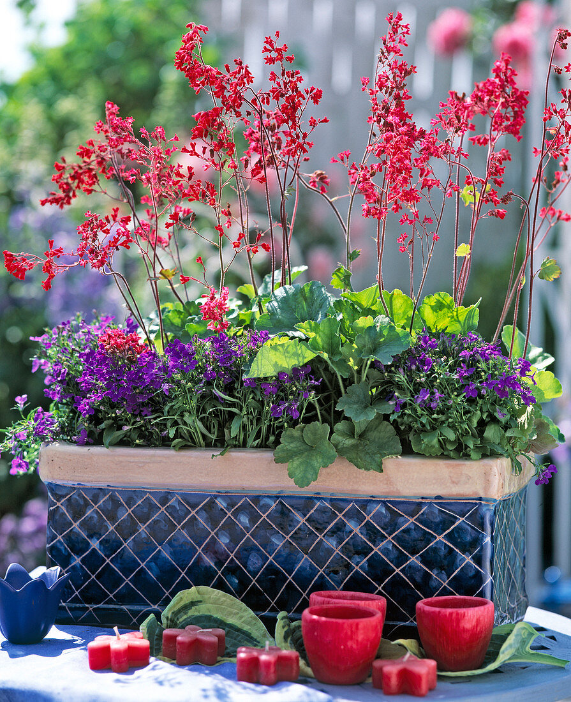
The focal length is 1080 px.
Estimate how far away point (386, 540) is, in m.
0.906
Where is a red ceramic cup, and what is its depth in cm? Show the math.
Position in the image: (341, 641)
Endpoints: (336, 604), (346, 685)
Size in the image = sqrt((346 - 336)^2 + (685 - 604)^2) = 82 px
True size ≈ 6.0 cm
Distance = focal length * true size / size in the image = 1080 * 6.0 / 82 = 79.0 cm
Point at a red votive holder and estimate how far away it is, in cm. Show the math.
Position in the image: (455, 630)
Endpoints: (422, 599), (483, 658)
Size in the image = sqrt((483 - 422)^2 + (658 - 599)^2) = 85 px
True size ≈ 6.5 cm
Distance = focal length * true size / size in the image = 1080 * 6.5 / 85 = 82.6 cm
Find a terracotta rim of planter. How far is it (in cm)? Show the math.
Position in the image: (274, 475)
Endpoints: (39, 468), (527, 482)
Size in the image = sqrt((527 - 39)^2 + (482 - 468)^2) = 488 px
True size ≈ 41.7 cm
Distance = focal length * true size / size in the image = 1080 * 41.7 / 488 = 92.3 cm
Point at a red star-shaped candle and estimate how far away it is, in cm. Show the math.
Position in the image: (194, 645)
Endpoints: (163, 644), (225, 645)
Size in the image = sqrt((225 - 163)^2 + (645 - 644)^2) = 62 px
True size ≈ 4.9 cm
Distance = focal length * true size / size in the image = 1080 * 4.9 / 62 = 85.4 cm
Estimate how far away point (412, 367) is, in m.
0.912
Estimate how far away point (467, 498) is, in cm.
89.0
